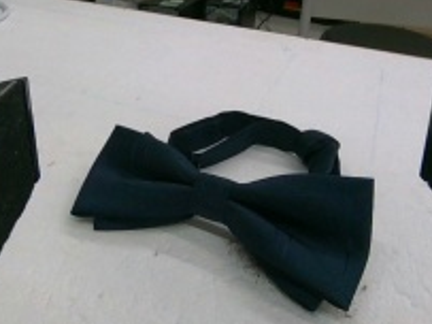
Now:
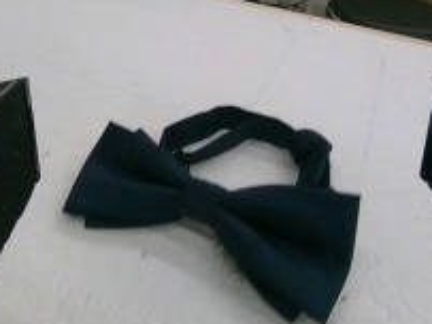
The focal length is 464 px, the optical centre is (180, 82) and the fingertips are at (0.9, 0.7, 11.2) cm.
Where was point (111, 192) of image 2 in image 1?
[119, 192]
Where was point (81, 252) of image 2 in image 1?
[91, 253]
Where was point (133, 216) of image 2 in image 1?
[142, 215]
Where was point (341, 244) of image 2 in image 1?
[358, 228]
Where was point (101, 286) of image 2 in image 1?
[113, 284]
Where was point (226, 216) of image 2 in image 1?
[239, 208]
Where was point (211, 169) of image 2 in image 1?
[219, 170]
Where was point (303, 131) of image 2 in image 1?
[309, 131]
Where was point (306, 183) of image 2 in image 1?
[318, 174]
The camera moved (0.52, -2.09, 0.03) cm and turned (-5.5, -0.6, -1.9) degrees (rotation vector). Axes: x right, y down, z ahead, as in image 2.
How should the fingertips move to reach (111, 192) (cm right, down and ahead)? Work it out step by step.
Match in image 1: (119, 192)
Lens distortion: small
With the camera's turn undone = (119, 192) rotated by (5.5, 0.6, 1.9) degrees = (122, 144)
Parallax in y = 144 - 192 = -48 px
Pixels from centre = 144 - 82 = 62 px
Depth = (focal length × move down - pixels from centre × move ahead) / parallax = (464 × (-2.09) - 62 × 0.03) / (-48) = (-969.76 - 1.86) / (-48) = -971.62 / (-48) = 20.2 cm
Right of the camera = (x - centre x) × depth / focal length = (111 - 180) × 20.2 / 464 = -3.0 cm
Down from the camera = (y - centre y) × depth / focal length = (192 - 82) × 20.2 / 464 = 4.8 cm
Offset = (right, down, depth) - fingertips = (-3.0, 4.8, 20.2) - (0.9, 0.7, 11.2) = (-3.9, 4.1, 9.0) cm
Between the fingers? no
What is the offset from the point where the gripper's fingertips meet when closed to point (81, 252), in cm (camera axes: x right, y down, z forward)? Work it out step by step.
Match in image 1: (91, 253)
Lens distortion: small
With the camera's turn undone = (91, 253) rotated by (5.5, 0.6, 1.9) degrees = (94, 201)
Parallax in y = 201 - 252 = -51 px
Pixels from centre = 201 - 82 = 119 px
Depth = (focal length × move down - pixels from centre × move ahead) / parallax = (464 × (-2.09) - 119 × 0.03) / (-51) = (-969.76 - 3.57) / (-51) = -973.33 / (-51) = 19.1 cm
Right of the camera = (x - centre x) × depth / focal length = (81 - 180) × 19.1 / 464 = -4.1 cm
Down from the camera = (y - centre y) × depth / focal length = (252 - 82) × 19.1 / 464 = 7.0 cm
Offset = (right, down, depth) - fingertips = (-4.1, 7.0, 19.1) - (0.9, 0.7, 11.2) = (-5.0, 6.3, 7.9) cm
Between the fingers? no
